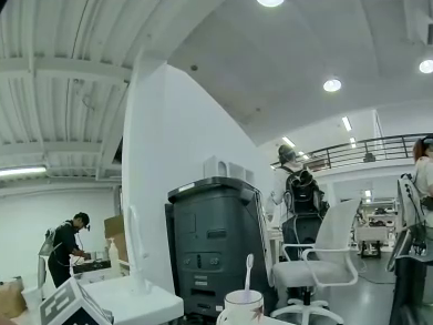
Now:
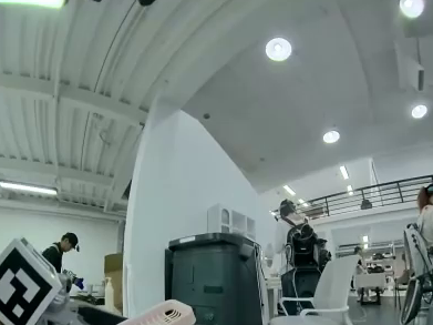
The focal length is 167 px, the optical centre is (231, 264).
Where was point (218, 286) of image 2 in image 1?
[221, 230]
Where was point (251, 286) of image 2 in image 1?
[254, 231]
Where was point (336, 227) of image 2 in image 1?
[337, 180]
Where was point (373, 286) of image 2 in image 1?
[374, 240]
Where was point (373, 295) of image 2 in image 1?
[374, 250]
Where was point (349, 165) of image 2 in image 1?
[352, 117]
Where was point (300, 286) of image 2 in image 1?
[302, 233]
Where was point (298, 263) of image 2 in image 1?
[298, 210]
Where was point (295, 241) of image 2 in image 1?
[294, 188]
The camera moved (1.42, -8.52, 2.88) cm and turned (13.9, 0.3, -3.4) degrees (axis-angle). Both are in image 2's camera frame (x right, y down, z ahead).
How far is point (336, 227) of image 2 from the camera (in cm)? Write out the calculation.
In image 1: (337, 180)
Lens distortion: too large to triangulate
Depth ≈ 492.5 cm
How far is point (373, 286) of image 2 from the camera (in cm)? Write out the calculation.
In image 1: (374, 240)
Lens distortion: too large to triangulate
Depth ≈ 315.2 cm
